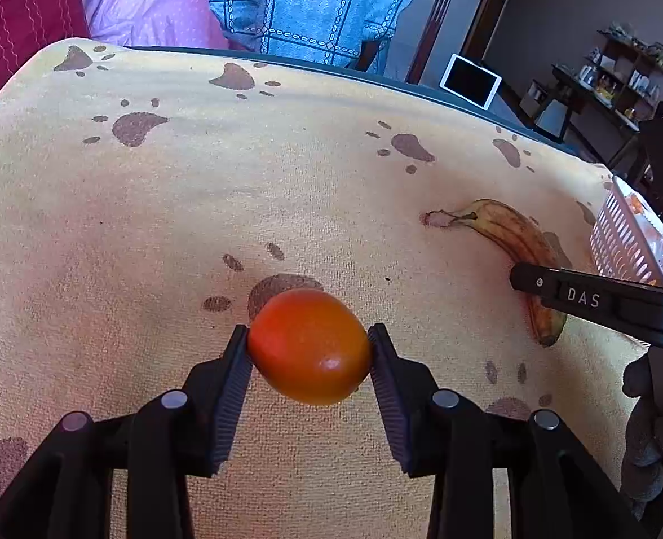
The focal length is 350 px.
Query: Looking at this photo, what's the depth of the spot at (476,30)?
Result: 287.2 centimetres
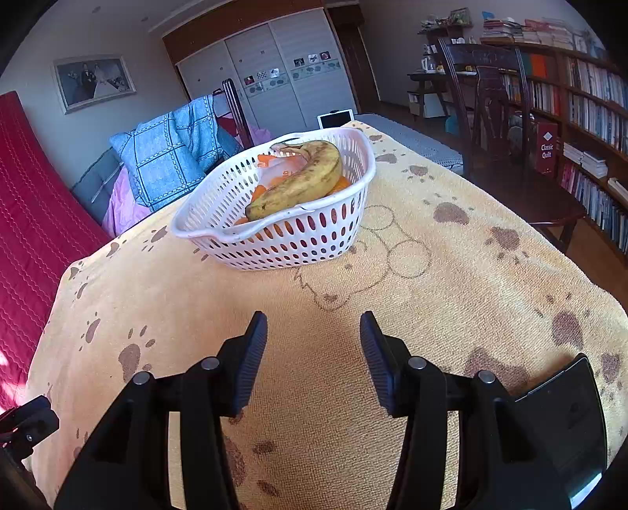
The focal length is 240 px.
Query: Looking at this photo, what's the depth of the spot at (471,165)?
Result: 76.6 centimetres
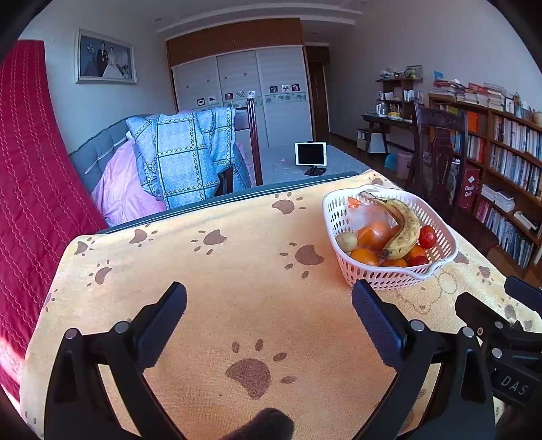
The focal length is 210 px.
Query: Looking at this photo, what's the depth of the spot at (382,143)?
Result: 281.9 centimetres
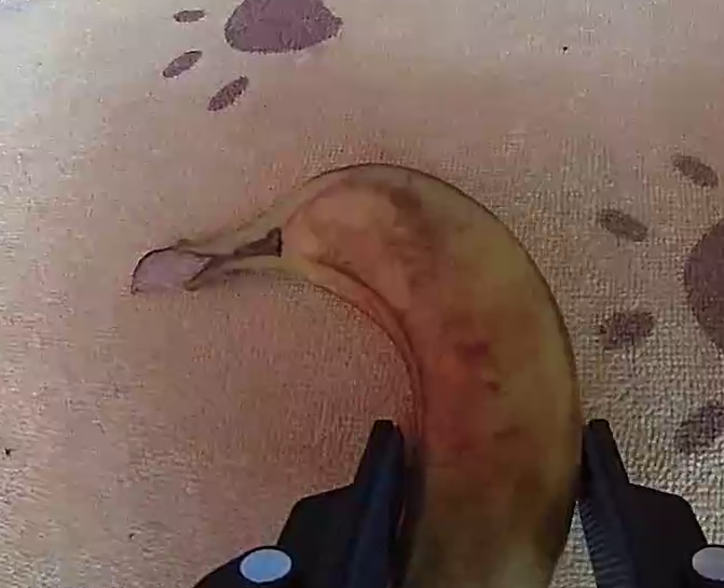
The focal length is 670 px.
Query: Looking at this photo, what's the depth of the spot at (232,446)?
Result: 14.1 centimetres
